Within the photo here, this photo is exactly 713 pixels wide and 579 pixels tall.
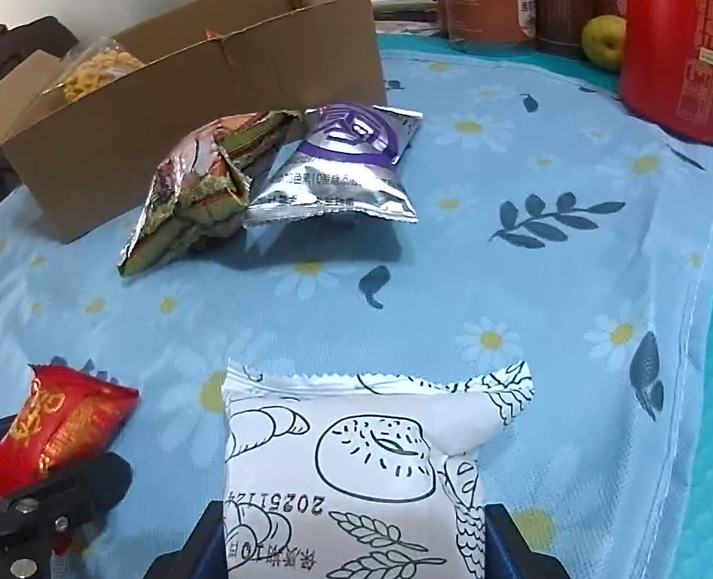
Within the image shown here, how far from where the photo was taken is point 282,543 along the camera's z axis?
8.2 centimetres

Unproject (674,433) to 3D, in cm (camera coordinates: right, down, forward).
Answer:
(9.7, 3.8, 11.2)

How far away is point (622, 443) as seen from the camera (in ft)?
0.378

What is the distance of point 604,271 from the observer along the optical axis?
0.166 metres

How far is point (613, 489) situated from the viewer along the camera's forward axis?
106mm

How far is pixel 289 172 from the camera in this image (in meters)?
0.186

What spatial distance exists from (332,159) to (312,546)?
14.6cm

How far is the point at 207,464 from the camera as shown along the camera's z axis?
0.138 metres

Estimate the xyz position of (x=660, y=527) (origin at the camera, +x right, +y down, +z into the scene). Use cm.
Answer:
(8.4, 6.0, 9.4)

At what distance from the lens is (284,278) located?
19.3 cm

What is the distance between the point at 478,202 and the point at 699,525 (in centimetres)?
16.1

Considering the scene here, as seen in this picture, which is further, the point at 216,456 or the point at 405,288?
the point at 405,288

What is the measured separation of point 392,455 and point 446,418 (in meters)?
0.018

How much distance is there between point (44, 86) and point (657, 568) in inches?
18.51

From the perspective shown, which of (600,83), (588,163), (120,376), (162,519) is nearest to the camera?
(162,519)

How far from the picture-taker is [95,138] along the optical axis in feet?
0.754

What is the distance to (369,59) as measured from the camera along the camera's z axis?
0.262 meters

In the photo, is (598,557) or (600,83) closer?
(598,557)

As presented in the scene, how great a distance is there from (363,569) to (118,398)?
118mm

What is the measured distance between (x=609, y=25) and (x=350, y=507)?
411 millimetres

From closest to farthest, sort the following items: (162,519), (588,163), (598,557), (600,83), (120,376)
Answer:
1. (598,557)
2. (162,519)
3. (120,376)
4. (588,163)
5. (600,83)

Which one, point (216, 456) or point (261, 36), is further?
point (261, 36)

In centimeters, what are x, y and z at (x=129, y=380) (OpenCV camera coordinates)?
(-9.2, 3.3, 17.0)
